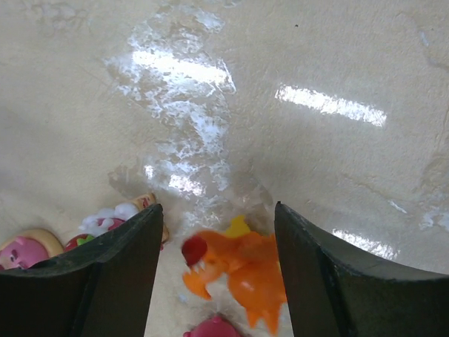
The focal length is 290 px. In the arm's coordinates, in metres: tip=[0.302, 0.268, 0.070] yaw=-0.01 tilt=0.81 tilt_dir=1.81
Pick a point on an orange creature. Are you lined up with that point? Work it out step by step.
Orange creature: pixel (247, 257)
Going straight down, the gripper lands at: (238, 193)
Offset right in the picture ≈ 0.011 m
Offset up in the picture ≈ -0.035 m
Picture right, in the arm's axes = (cos(yaw), sin(yaw)) = (cos(-0.01), sin(-0.01)) = (1.000, -0.010)
Picture up, in the arm's axes = (-sin(yaw), cos(yaw)) = (0.010, 1.000)
Move = offset right * picture right + offset up * picture up = 0.011 * (1.000, -0.010) + (-0.035) * (0.010, 1.000) = (0.011, -0.035) m
New position = tip + move = (0.302, 0.268) + (0.011, -0.035) = (0.313, 0.233) m
Distance to move = sqrt(0.011^2 + (-0.035)^2) = 0.037 m
Lined up (within 0.02 m)? 0.037 >= 0.02, so no
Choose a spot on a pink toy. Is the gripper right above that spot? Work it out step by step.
Pink toy: pixel (215, 333)
Going straight down, the gripper lands at: (238, 193)
Offset right in the picture ≈ -0.014 m
Offset up in the picture ≈ -0.098 m
Picture right, in the arm's axes = (cos(yaw), sin(yaw)) = (cos(-0.01), sin(-0.01)) = (1.000, -0.010)
Picture up, in the arm's axes = (-sin(yaw), cos(yaw)) = (0.010, 1.000)
Move = offset right * picture right + offset up * picture up = -0.014 * (1.000, -0.010) + (-0.098) * (0.010, 1.000) = (-0.015, -0.098) m
New position = tip + move = (0.302, 0.268) + (-0.015, -0.098) = (0.287, 0.170) m
Distance to move = sqrt((-0.015)^2 + (-0.098)^2) = 0.099 m
Lined up (within 0.02 m)? 0.099 >= 0.02, so no
